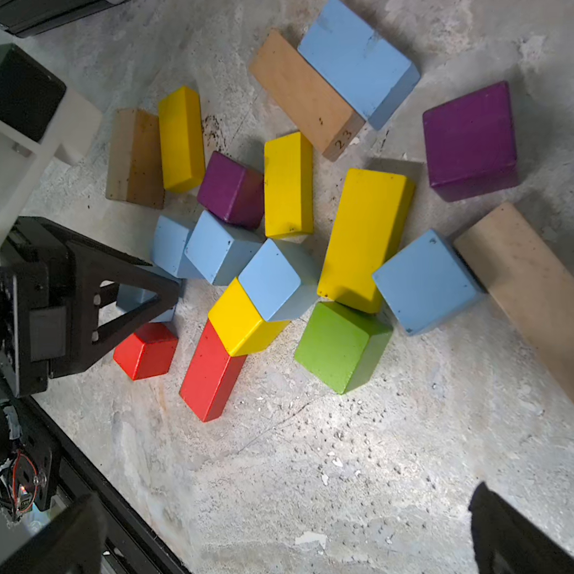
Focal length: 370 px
Is a leftward move in the image the correct choice for getting from the wooden brick at x=134, y=163 to the blue block at x=352, y=55?
Answer: No
Spin the picture half a turn in its own plane. Which side of the wooden brick at x=134, y=163 is the blue block at x=352, y=55 on then, right or left?
Answer: Left
